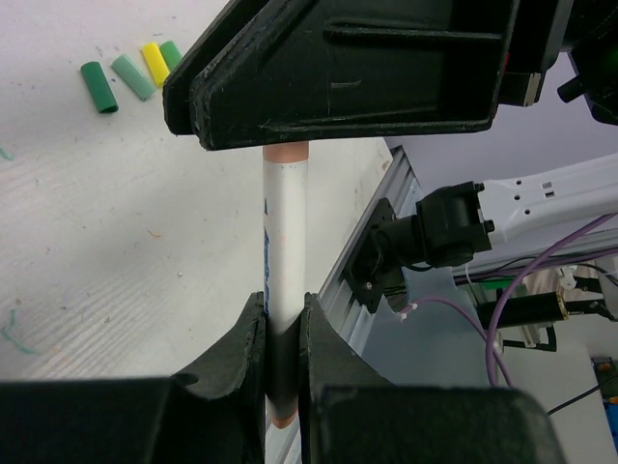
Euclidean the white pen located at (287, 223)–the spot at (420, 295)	21.3 inches
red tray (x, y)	Not visible
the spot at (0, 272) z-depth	7.1 inches
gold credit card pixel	Not in view
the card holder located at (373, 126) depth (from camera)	Not in the image
